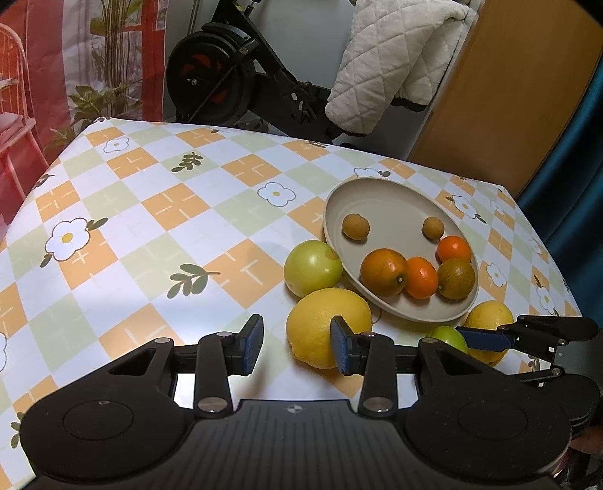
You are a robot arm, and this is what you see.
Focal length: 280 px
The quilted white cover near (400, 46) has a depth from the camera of 54 cm.
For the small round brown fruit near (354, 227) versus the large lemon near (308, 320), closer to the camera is the large lemon.
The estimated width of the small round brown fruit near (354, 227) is 3 cm.
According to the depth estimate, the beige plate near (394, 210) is 34 cm from the camera.
